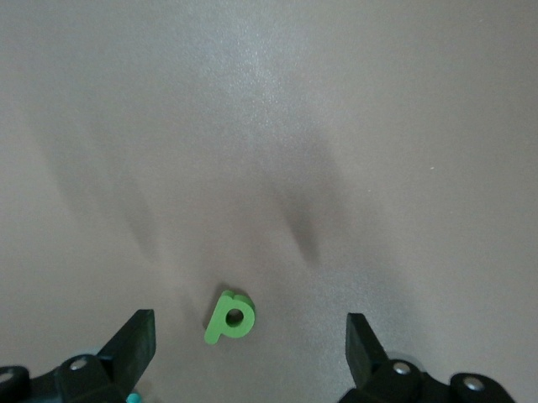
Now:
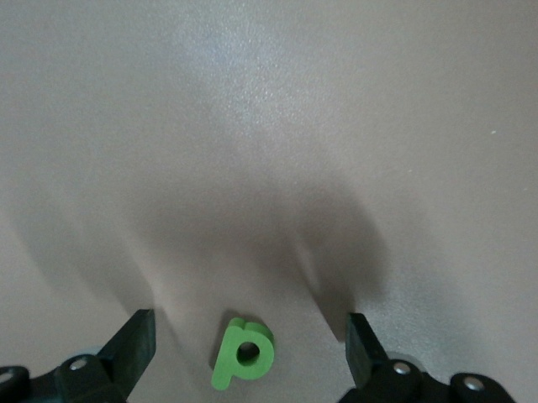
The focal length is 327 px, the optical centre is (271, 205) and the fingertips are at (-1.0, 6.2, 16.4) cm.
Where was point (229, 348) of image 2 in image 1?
[220, 312]
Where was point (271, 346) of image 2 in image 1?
[253, 313]
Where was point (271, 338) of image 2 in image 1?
[253, 308]
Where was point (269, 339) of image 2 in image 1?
[252, 308]
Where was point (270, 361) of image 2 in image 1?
[250, 325]
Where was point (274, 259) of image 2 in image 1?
[261, 247]
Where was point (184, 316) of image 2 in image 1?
[186, 286]
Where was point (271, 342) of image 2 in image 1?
[253, 311]
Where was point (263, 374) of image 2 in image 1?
[244, 335]
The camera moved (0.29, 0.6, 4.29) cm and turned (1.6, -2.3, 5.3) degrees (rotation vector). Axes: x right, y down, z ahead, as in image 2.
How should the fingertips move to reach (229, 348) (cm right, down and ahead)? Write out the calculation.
Match in image 1: (220, 312)
Lens distortion: small
With the camera's turn undone = (220, 312) rotated by (-1.6, 2.3, -5.3) degrees = (243, 325)
Parallax in y = 325 - 348 = -23 px
Pixels from centre = 325 - 205 = 120 px
Depth = (focal length * move down - pixels from centre * move ahead) / parallax = (327 * 0.6 - 120 * 4.29) / (-23) = (196.2 - 514.8) / (-23) = -318.6 / (-23) = 13.9 cm
Right of the camera = (x - centre x) * depth / focal length = (229 - 271) * 13.9 / 327 = -1.8 cm
Down from the camera = (y - centre y) * depth / focal length = (348 - 205) * 13.9 / 327 = 6.1 cm
From the fingertips = (right, down, depth) - fingertips = (-1.8, 6.1, 13.9) - (-1.0, 6.2, 16.4) = (-0.8, -0.1, -2.5) cm
Between the fingers? maybe
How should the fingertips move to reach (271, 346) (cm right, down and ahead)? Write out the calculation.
Match in image 1: (253, 313)
Lens distortion: small
With the camera's turn undone = (253, 313) rotated by (-1.6, 2.3, -5.3) degrees = (277, 324)
Parallax in y = 324 - 346 = -22 px
Pixels from centre = 324 - 205 = 119 px
Depth = (focal length * move down - pixels from centre * move ahead) / parallax = (327 * 0.6 - 119 * 4.29) / (-22) = (196.2 - 510.51) / (-22) = -314.31 / (-22) = 14.3 cm
Right of the camera = (x - centre x) * depth / focal length = (271 - 271) * 14.3 / 327 = 0.0 cm
Down from the camera = (y - centre y) * depth / focal length = (346 - 205) * 14.3 / 327 = 6.2 cm
From the fingertips = (right, down, depth) - fingertips = (0.0, 6.2, 14.3) - (-1.0, 6.2, 16.4) = (1.0, 0.0, -2.1) cm
Between the fingers? yes
